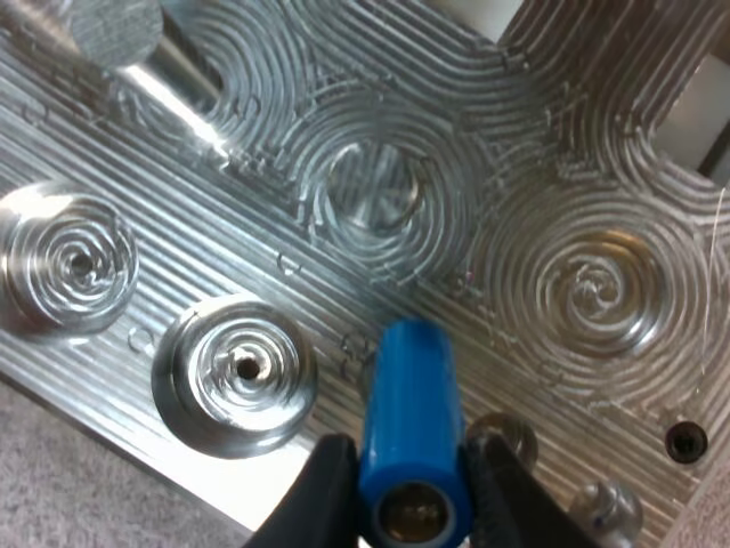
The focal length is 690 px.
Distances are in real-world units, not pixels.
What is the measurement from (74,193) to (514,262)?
0.106 m

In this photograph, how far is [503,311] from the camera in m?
0.169

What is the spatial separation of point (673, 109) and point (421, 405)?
0.330 feet

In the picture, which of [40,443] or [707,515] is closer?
[707,515]

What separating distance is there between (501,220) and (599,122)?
0.109 ft

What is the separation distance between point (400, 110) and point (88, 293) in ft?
0.284

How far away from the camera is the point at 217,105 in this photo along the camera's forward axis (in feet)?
0.552

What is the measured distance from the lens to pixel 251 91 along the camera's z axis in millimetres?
168

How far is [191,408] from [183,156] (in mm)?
60

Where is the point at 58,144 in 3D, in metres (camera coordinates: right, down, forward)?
(-0.074, -0.033, 0.165)

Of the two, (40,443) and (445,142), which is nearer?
(445,142)

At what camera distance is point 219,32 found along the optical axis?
16.6 centimetres

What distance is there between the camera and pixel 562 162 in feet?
0.553

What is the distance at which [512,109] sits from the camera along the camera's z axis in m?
0.168

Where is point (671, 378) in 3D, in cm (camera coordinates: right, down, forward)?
(7.2, 2.3, 17.0)

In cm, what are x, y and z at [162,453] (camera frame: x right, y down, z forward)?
(-5.1, 4.1, 16.9)

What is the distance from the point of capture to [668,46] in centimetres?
16.5

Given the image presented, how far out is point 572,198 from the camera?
0.553 ft

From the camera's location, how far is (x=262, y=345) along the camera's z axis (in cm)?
16.7

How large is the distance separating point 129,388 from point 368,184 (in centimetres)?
7.6

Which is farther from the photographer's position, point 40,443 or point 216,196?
point 40,443
